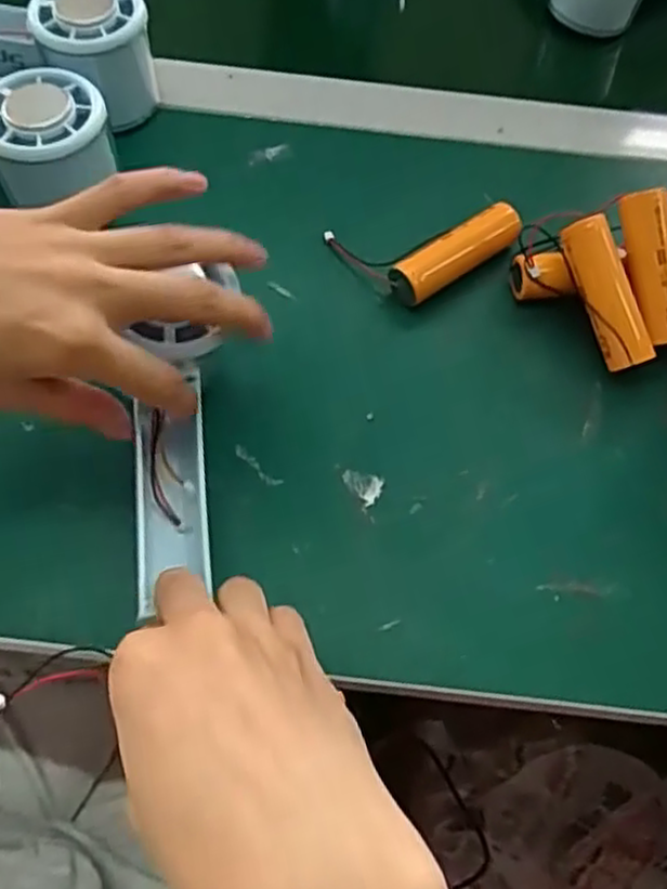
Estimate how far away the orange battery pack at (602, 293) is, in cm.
35.5
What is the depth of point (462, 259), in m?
0.375
